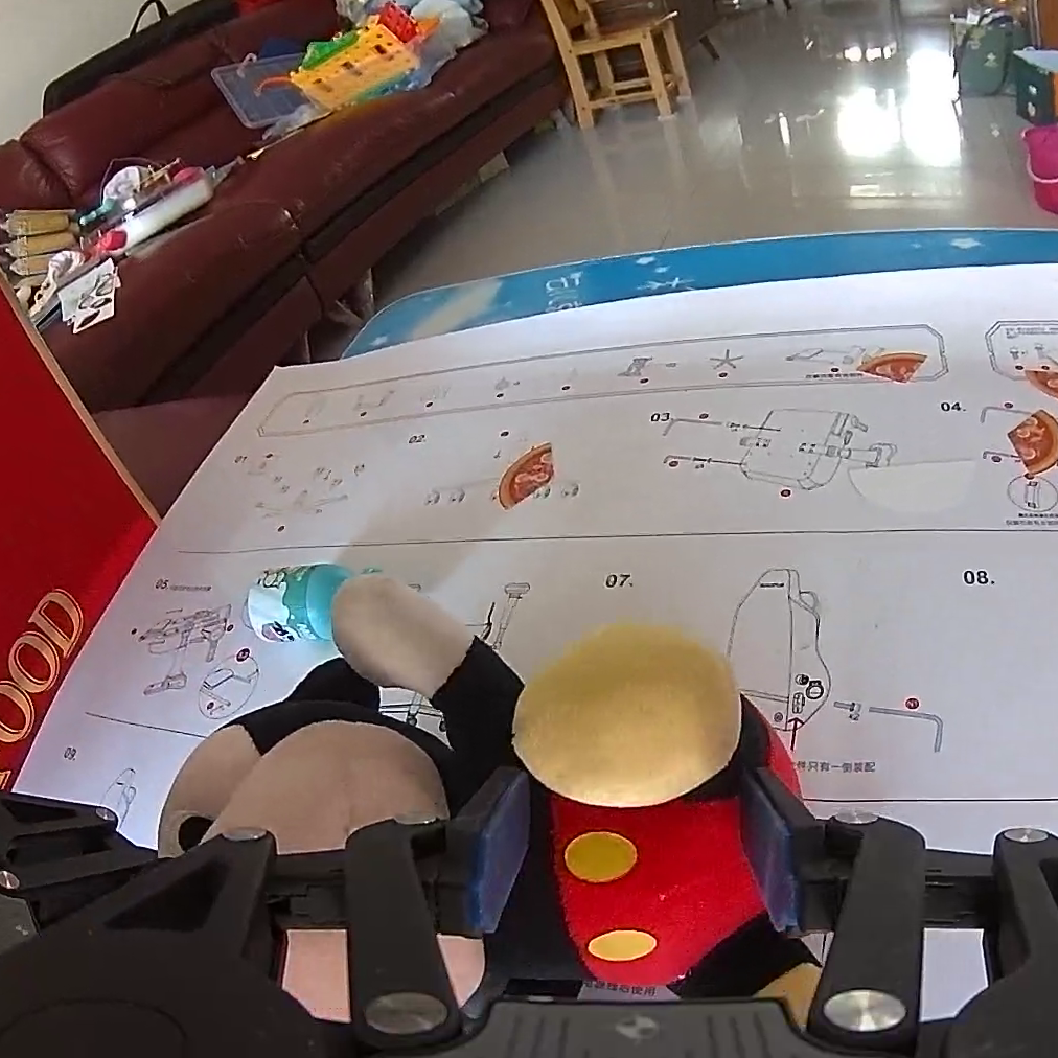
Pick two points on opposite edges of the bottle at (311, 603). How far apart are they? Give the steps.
Physical size: about 3.1 cm
Edge pixels: (311, 641), (312, 564)
Size in pixels = sqrt((312 - 311)^2 + (641 - 564)^2) = 77 px
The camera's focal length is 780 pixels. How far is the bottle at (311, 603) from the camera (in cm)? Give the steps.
Distance = focal length * physical size / size in pixels = 780 * 3.1 / 77 = 31.4 cm
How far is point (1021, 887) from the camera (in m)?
0.073
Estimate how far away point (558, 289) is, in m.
0.484
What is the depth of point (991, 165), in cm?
159.2
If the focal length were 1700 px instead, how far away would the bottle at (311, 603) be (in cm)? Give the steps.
Distance = focal length * physical size / size in pixels = 1700 * 3.1 / 77 = 68.4 cm
